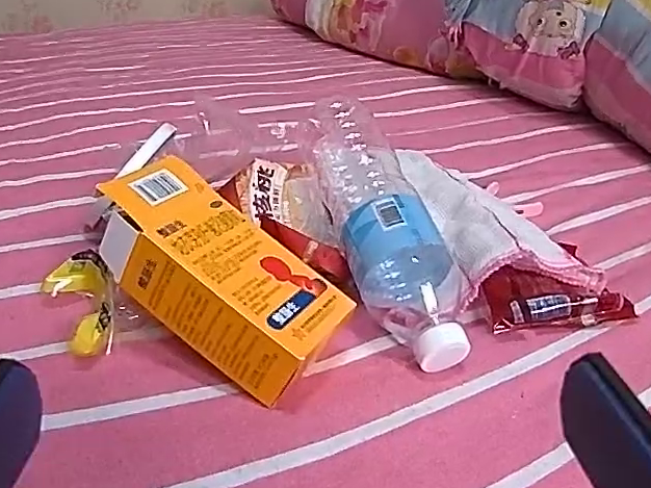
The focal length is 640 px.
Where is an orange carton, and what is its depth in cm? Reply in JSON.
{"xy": [232, 290], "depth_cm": 33.2}
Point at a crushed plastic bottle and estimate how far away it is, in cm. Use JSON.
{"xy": [393, 249], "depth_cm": 37.8}
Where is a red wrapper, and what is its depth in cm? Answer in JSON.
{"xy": [549, 306], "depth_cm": 39.3}
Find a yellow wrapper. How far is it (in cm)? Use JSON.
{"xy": [89, 333], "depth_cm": 35.0}
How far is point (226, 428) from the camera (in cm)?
31.3
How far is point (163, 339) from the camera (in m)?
0.380
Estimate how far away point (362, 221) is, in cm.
39.9
